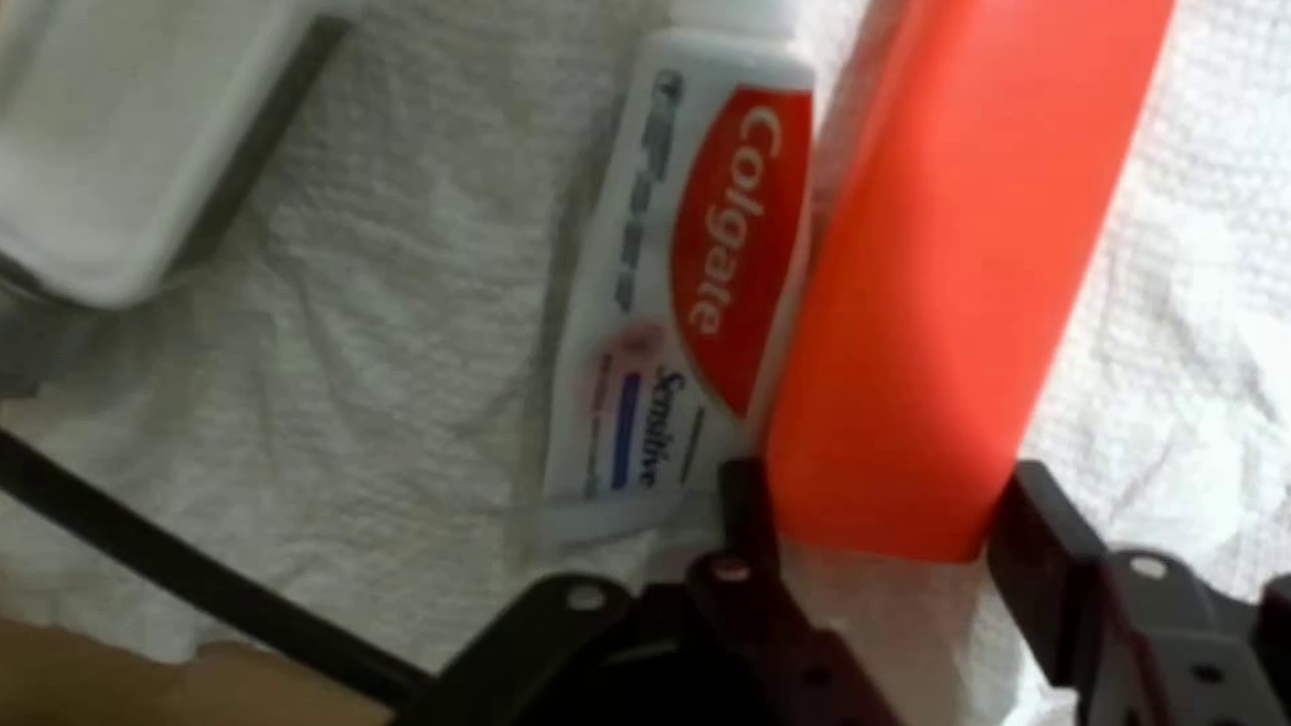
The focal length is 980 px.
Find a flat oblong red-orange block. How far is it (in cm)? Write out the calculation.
Location: (972, 243)
Edge pixels: (842, 195), (1081, 277)
Span in the image = sqrt((1081 - 842)**2 + (277 - 195)**2) = 253 px
Real span ~ 3.9 cm
Distance = focal length * real span / span in the image = 980 * 3.9 / 253 = 15.1 cm
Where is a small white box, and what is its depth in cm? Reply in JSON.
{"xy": [134, 125], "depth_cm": 12.7}
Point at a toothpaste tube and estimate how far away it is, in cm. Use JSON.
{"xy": [685, 255], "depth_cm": 14.7}
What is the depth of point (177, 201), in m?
0.13
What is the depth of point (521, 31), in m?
0.14
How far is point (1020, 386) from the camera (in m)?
0.15
